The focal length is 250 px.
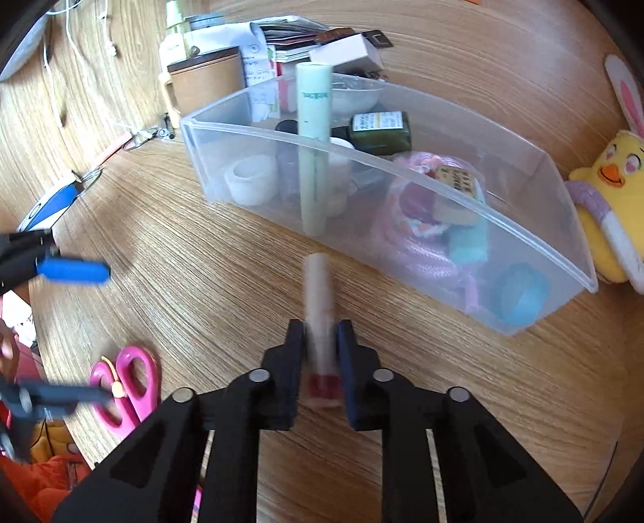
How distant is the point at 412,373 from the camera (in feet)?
0.375

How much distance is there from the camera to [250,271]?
152 millimetres

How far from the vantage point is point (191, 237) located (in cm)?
16.9

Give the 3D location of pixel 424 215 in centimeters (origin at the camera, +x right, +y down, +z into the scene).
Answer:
(4.6, -2.2, 9.8)

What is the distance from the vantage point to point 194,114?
132 mm

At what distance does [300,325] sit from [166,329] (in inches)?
3.38

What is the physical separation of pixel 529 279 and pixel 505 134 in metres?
0.152

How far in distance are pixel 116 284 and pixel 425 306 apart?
217 millimetres

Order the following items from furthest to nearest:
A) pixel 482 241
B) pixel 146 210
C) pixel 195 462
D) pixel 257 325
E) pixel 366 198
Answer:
pixel 146 210
pixel 257 325
pixel 366 198
pixel 482 241
pixel 195 462

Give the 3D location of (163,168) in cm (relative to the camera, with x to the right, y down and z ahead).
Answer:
(-17.9, -11.6, 23.4)

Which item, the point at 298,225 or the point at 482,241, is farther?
the point at 298,225

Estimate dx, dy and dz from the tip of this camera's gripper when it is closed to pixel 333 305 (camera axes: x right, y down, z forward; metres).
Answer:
(0.007, -0.017, 0.001)

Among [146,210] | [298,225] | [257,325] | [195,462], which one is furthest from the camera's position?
[146,210]

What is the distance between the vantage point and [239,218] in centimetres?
17.9

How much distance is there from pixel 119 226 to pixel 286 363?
217mm

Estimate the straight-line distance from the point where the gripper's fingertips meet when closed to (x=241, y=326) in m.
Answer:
0.043

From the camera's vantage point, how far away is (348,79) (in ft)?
0.628

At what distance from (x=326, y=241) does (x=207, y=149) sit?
10.1 cm

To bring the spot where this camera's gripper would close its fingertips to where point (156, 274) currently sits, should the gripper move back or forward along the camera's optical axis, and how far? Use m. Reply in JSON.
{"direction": "forward", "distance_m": 0.021}

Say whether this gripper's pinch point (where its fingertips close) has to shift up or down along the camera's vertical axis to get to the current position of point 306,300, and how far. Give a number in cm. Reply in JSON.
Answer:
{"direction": "up", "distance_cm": 1.9}

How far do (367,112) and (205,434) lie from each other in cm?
27.5

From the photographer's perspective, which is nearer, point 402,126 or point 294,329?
point 294,329

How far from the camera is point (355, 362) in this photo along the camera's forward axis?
0.087 m

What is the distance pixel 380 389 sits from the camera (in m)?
0.072

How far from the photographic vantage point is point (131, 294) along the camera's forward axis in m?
0.140

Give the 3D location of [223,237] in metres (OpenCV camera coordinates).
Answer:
(-0.066, -0.021, 0.168)

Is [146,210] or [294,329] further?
[146,210]
